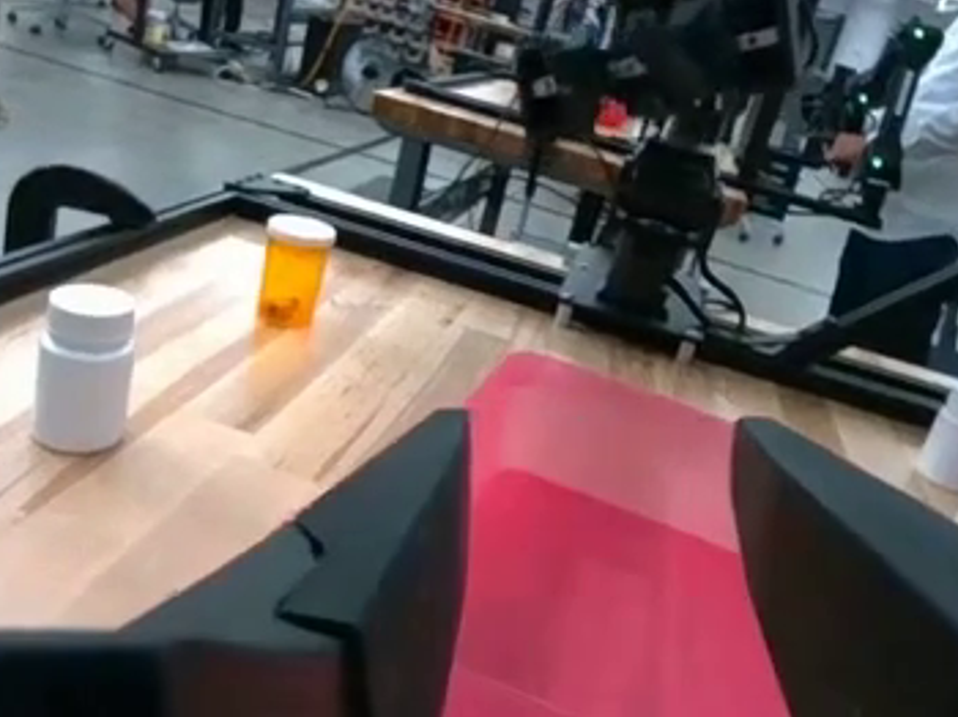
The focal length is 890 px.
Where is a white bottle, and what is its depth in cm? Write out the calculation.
Pixel: (86, 337)
Edge pixels: (78, 453), (91, 284)
Span in pixels = sqrt((91 - 78)**2 + (453 - 284)**2) = 169 px
Actual span ~ 7.9 cm
Depth = focal length * actual span / span in pixels = 890 * 7.9 / 169 = 41.6 cm
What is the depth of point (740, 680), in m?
0.378
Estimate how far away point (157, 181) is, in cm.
303.7
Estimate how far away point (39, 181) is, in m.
0.632
